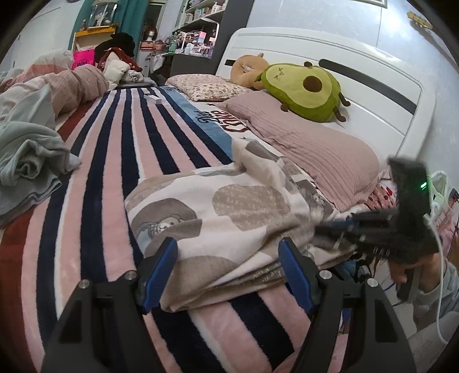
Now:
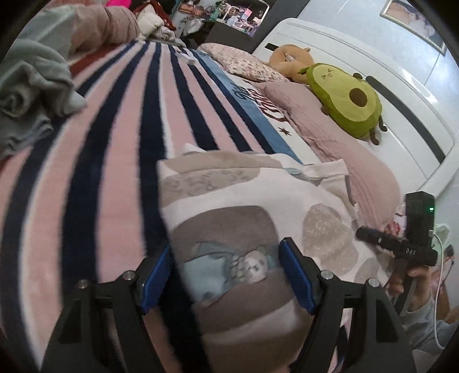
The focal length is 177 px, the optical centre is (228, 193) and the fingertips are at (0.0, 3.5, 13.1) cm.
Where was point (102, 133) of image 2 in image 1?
[96, 180]
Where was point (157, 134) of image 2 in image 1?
[134, 172]
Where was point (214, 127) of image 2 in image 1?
[176, 156]
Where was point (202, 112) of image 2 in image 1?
[167, 145]
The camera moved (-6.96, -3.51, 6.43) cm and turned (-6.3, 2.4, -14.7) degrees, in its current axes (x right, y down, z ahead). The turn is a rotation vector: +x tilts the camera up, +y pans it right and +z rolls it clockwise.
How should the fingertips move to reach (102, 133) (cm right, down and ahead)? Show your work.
In image 1: (96, 180)
Lens distortion: too large to triangulate
Depth by eye ≈ 15.5 cm
Right of the camera ≈ -14.4 cm
Down from the camera ≈ -6.8 cm
From the fingertips = (right, down, depth) - fingertips = (-14.4, -6.8, 15.5) - (0.0, 3.5, 13.1) = (-14.4, -10.3, 2.4) cm
Between the fingers? no
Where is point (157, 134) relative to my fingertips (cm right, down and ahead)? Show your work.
In image 1: (134, 172)
Lens distortion: too large to triangulate
Depth by eye ≈ 19.6 cm
Right of the camera ≈ -8.6 cm
Down from the camera ≈ -7.2 cm
From the fingertips = (right, down, depth) - fingertips = (-8.6, -7.2, 19.6) - (0.0, 3.5, 13.1) = (-8.6, -10.7, 6.5) cm
Between the fingers? no
